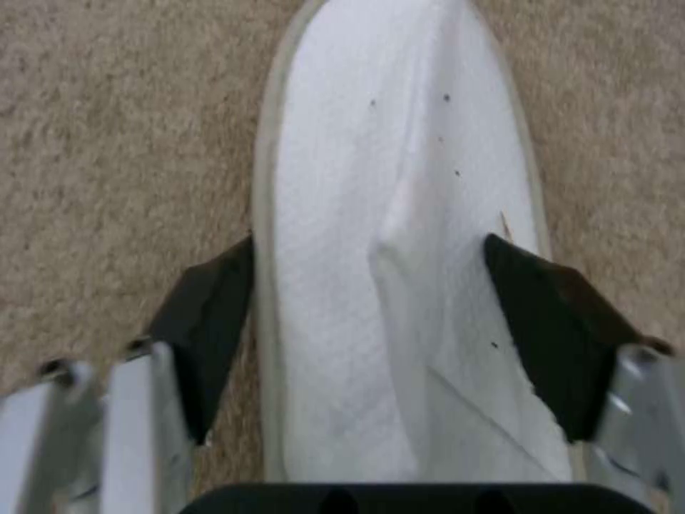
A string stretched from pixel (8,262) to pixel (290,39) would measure 12.3 cm.
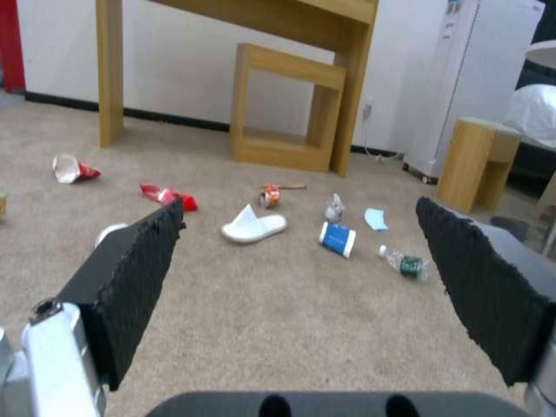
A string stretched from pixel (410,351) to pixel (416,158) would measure 174.9 cm.
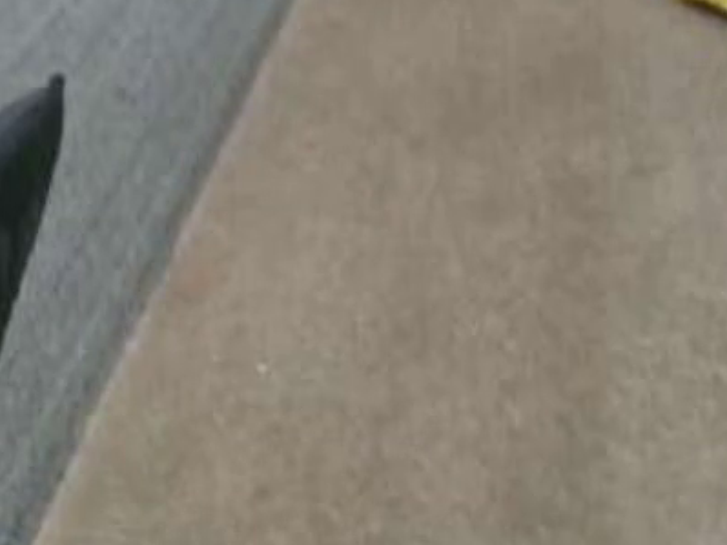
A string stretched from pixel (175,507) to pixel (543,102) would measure 42.7 cm.
